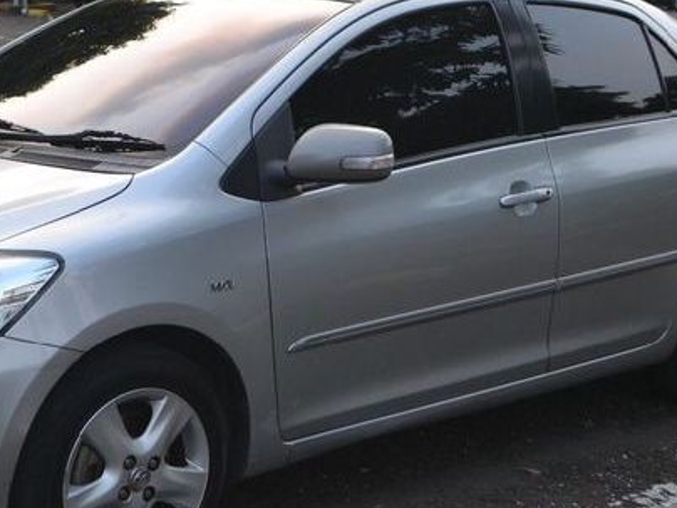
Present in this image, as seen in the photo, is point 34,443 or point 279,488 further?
point 279,488

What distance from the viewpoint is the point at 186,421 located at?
3.90m

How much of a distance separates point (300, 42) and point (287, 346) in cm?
93

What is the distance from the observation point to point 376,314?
434cm

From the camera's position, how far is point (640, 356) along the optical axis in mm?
5337

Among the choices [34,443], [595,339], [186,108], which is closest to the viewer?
[34,443]

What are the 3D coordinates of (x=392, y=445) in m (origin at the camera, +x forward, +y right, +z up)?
(5.16, 0.19, -0.66)

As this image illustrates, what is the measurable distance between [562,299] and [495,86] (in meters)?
0.73

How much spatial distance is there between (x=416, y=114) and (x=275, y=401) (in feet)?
3.43

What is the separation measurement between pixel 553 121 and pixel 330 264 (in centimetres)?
116

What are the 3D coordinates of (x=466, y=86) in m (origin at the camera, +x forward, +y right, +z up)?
(4.79, 0.41, 0.54)

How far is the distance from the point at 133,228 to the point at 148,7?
4.72 feet

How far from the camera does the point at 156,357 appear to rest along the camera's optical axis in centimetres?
379

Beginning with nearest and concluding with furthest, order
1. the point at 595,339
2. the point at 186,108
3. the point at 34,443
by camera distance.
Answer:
the point at 34,443, the point at 186,108, the point at 595,339

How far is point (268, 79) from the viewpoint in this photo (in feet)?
14.0

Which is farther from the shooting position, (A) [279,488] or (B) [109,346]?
(A) [279,488]

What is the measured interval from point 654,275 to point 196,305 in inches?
79.5

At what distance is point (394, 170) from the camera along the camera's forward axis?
4.44 m

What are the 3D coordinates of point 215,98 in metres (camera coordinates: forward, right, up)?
(4.26, -0.36, 0.45)

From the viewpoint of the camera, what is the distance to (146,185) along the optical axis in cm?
393

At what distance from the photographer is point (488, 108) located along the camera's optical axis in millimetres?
4806

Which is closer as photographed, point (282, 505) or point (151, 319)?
point (151, 319)

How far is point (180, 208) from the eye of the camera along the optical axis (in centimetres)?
392
